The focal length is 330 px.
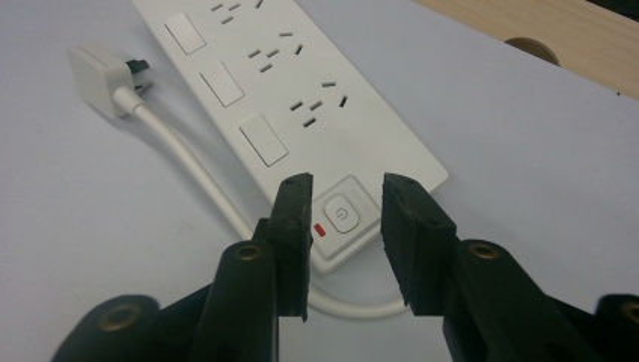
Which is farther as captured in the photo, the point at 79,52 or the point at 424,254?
the point at 79,52

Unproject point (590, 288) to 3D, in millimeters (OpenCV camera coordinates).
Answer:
(148, 59, 178)

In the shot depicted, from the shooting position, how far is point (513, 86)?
217 mm

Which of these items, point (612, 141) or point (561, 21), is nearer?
point (612, 141)

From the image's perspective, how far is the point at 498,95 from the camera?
0.21 meters

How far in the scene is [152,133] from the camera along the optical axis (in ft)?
0.68

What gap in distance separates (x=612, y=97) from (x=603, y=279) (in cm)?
12.1

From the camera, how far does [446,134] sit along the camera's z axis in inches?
8.13

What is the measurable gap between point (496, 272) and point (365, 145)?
4.72 inches

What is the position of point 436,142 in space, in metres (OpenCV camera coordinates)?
(0.074, -0.024, 0.205)

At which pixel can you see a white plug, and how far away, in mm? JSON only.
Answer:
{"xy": [101, 74], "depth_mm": 179}

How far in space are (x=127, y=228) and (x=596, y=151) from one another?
28.7 centimetres

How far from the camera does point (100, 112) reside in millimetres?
212

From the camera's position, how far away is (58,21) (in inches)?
9.30

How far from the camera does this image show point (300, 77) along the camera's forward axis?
0.19 metres

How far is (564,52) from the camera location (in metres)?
0.25

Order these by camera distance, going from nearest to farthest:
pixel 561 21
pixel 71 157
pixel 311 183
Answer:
pixel 311 183
pixel 71 157
pixel 561 21

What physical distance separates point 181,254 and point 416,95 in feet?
0.57

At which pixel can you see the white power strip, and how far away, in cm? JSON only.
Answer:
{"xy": [294, 113], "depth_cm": 18.4}
